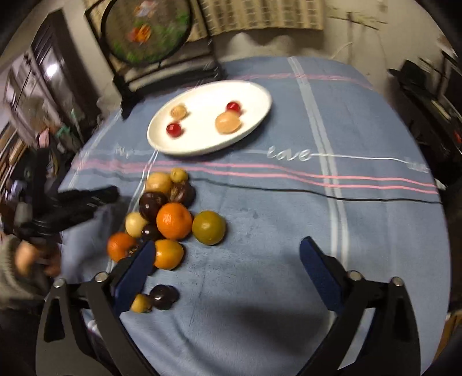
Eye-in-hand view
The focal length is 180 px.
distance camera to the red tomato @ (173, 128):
32.0cm
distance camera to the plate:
39.0cm
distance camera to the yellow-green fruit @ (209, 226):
19.1cm
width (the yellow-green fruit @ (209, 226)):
3.8cm
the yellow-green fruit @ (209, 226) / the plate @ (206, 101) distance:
32.4cm
